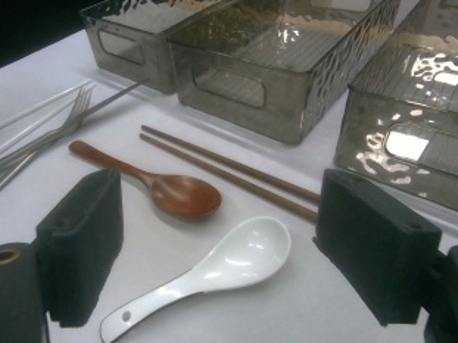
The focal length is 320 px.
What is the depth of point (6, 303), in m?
0.051
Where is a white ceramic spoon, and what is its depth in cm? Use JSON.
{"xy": [226, 265], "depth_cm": 21.1}
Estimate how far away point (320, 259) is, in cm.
21.7
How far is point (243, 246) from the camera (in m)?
0.218
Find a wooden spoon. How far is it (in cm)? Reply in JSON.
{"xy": [174, 192], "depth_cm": 25.3}
